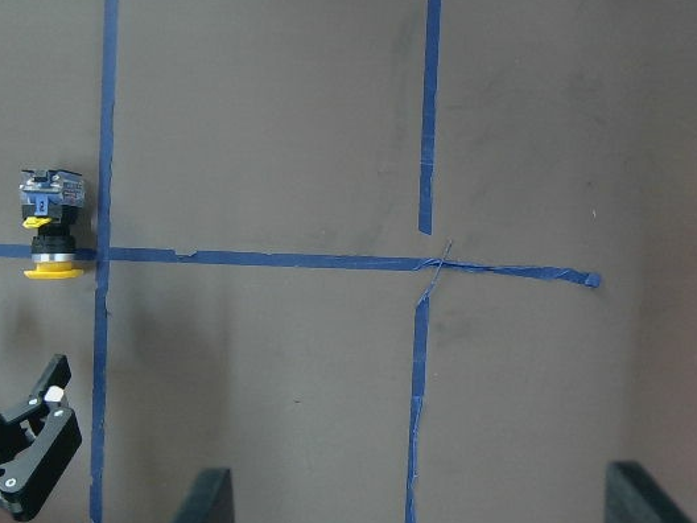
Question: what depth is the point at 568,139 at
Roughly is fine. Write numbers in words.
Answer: forty-five centimetres

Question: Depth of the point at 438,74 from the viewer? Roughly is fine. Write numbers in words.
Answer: forty-six centimetres

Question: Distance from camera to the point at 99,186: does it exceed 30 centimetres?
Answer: yes

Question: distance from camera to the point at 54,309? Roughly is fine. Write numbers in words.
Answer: forty-seven centimetres

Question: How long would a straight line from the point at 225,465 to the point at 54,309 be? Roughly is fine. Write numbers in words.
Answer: seventeen centimetres

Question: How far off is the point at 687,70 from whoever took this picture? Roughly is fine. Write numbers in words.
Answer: forty-five centimetres

